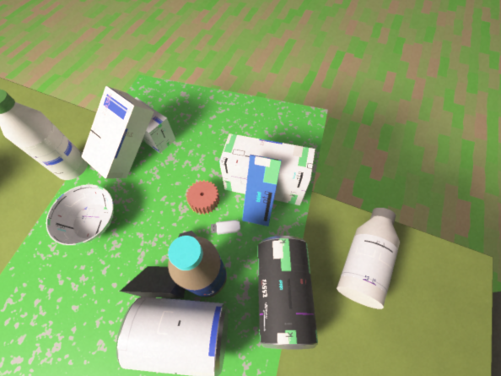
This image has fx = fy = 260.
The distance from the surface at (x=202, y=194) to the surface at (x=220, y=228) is 6.3 cm.
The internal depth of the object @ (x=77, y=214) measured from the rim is 3.2 cm.
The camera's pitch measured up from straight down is 28°.
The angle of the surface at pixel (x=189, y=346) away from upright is 79°.
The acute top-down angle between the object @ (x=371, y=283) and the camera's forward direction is 27°.
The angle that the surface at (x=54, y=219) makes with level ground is 66°.
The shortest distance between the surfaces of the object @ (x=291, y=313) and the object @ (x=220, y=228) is 4.5 cm.
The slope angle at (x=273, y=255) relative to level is 27°.
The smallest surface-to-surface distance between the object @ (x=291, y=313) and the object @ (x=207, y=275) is 4.3 cm.
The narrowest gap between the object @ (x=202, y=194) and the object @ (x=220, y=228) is 2.1 cm.
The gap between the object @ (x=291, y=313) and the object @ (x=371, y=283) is 3.5 cm.
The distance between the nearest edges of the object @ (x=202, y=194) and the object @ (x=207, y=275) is 6.7 cm.
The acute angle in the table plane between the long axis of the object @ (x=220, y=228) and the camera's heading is 84°.
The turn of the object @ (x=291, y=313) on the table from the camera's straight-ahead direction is 0°.
